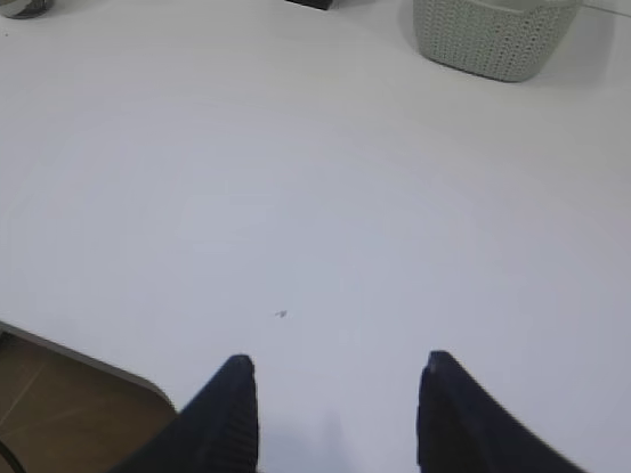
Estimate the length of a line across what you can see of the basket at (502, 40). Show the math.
Physical span ≈ 12.7 cm
Opposite edges: (418, 41), (559, 41)
Span in the image = 559 - 418 = 141 px
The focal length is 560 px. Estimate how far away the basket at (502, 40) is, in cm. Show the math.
Depth = focal length * physical span / span in the image = 560 * 12.7 / 141 = 50.4 cm
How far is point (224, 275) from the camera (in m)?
0.39
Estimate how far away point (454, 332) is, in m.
0.37
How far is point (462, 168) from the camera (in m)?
0.46
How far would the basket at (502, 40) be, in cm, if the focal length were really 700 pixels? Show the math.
Depth = focal length * physical span / span in the image = 700 * 12.7 / 141 = 63.0 cm
